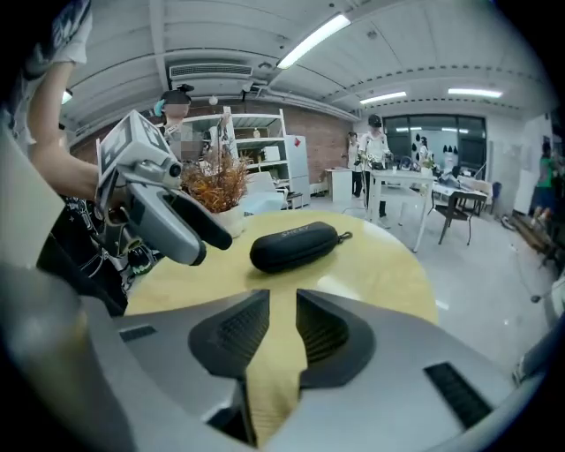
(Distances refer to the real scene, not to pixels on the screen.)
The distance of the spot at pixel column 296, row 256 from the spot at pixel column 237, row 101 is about 3.3 metres.
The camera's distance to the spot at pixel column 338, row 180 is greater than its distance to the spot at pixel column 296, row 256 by 2.6 metres.
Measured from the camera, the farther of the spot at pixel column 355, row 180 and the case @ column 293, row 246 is the spot at pixel column 355, row 180.
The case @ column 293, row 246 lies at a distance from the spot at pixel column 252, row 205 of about 0.9 metres.
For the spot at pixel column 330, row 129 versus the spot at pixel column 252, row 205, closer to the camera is the spot at pixel column 252, row 205.
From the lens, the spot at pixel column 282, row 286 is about 0.2 metres away.
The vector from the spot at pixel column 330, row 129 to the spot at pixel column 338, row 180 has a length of 2.2 metres.
